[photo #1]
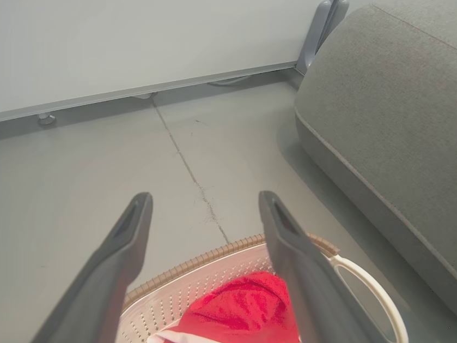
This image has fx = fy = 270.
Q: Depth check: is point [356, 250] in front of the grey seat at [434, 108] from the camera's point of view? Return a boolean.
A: false
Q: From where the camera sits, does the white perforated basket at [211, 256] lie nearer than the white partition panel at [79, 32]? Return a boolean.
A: true
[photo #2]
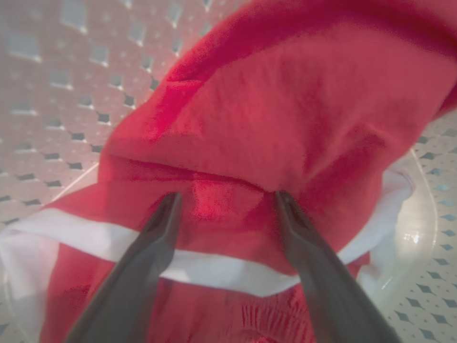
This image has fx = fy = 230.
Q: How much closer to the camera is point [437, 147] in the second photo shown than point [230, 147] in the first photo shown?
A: 52 centimetres
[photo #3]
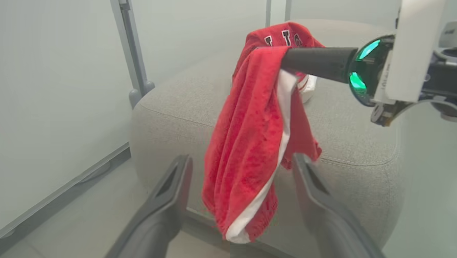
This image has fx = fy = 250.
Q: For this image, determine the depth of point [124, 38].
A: roughly 80 centimetres
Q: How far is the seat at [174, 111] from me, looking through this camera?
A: roughly 51 centimetres
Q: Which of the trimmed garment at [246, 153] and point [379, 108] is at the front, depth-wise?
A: point [379, 108]
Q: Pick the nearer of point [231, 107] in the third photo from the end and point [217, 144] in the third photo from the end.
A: point [217, 144] in the third photo from the end
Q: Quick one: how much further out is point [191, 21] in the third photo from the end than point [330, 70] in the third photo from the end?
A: roughly 9 centimetres
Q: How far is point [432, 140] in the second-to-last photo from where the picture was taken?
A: roughly 13 centimetres
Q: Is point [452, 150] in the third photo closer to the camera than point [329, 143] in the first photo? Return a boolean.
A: false
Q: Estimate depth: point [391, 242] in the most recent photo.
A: roughly 60 centimetres
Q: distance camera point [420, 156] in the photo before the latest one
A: roughly 14 centimetres
